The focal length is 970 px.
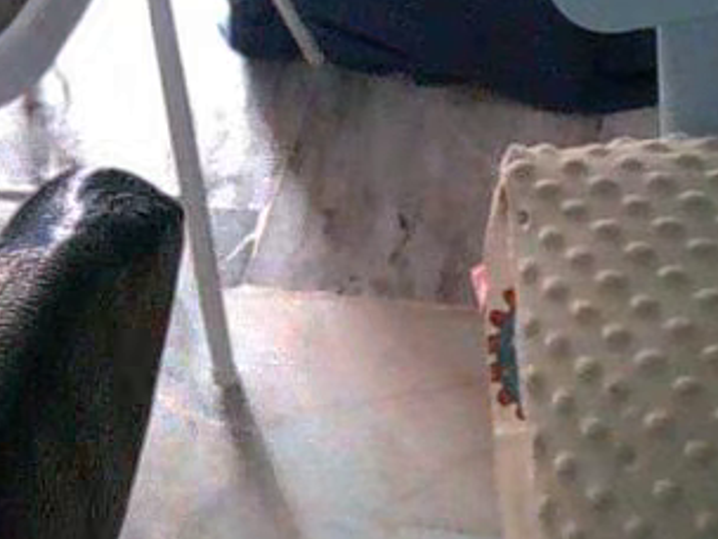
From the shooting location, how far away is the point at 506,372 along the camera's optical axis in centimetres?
44.3

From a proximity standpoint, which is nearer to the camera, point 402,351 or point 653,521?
point 653,521

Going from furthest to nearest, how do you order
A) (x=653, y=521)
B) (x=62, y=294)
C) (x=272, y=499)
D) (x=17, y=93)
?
1. (x=272, y=499)
2. (x=17, y=93)
3. (x=653, y=521)
4. (x=62, y=294)

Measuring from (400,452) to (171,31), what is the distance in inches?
15.72

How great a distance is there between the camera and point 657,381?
394 millimetres

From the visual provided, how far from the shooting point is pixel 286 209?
39.60 inches

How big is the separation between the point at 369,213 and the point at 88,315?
90.2 cm

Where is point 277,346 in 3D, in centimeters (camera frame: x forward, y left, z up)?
(92.6, 7.5, -7.1)

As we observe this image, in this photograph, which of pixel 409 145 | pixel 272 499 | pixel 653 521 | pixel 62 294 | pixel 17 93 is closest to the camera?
pixel 62 294

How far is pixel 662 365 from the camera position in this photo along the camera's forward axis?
0.396m

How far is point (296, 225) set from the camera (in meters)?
0.992

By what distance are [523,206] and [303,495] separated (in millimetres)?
460

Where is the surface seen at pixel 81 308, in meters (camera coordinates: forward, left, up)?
(0.078, 0.022, -0.003)

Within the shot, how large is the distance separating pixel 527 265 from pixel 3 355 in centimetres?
39.5

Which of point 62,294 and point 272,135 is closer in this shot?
point 62,294

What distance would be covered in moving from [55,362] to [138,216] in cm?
2.3

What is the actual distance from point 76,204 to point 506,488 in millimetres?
360

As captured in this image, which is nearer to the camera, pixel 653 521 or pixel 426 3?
pixel 653 521

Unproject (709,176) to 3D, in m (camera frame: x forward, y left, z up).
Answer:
(0.439, -0.164, 0.043)

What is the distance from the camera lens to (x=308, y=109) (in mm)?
1072

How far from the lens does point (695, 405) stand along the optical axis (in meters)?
0.385

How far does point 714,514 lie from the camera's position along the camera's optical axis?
367mm

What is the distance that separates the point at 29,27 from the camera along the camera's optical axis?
2.119 ft
